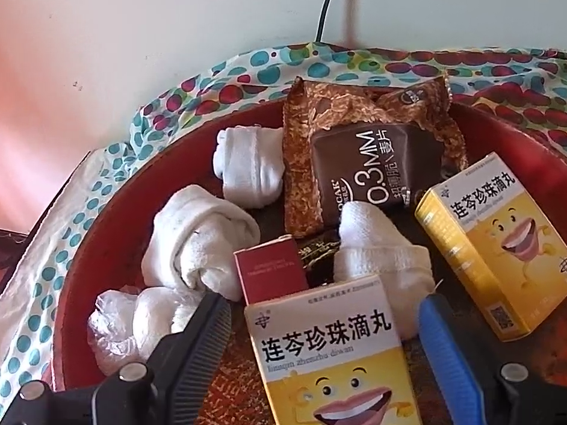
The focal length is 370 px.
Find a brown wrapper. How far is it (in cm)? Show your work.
Position in the image: (354, 143)
Opposite edges: (284, 158), (465, 155)
Size in pixels = sqrt((465 - 284)^2 + (158 - 155)^2) = 181 px
Actual size: about 12.0 cm
Depth = focal length * actual size / size in pixels = 370 * 12.0 / 181 = 24.5 cm
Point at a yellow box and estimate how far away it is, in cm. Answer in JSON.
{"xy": [487, 227], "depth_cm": 16.6}
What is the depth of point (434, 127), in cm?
22.7
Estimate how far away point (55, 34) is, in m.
0.457
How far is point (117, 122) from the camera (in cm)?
58.1
